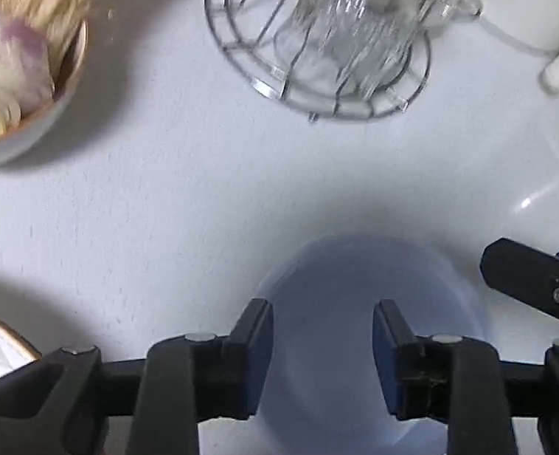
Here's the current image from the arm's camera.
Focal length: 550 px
<question>From this vantage point, how far off is the spot at pixel (198, 264)? Report lengths in inches. A rough figure will do. Digits only.</question>
<answer>11</answer>
<question>Estimate the camera's range to the spot at pixel (277, 210). Report lengths in inches. A rough figure will do. Digits only.</question>
<answer>12</answer>
<question>How far does the camera sit from the spot at pixel (10, 312)? Report lengths in inches. A rough figure will do. Digits only.</question>
<answer>10</answer>
<question>How far do you reckon the spot at pixel (292, 33) is from the spot at pixel (198, 264)? Report lengths in inches. A rough figure will do. Digits only.</question>
<answer>6</answer>
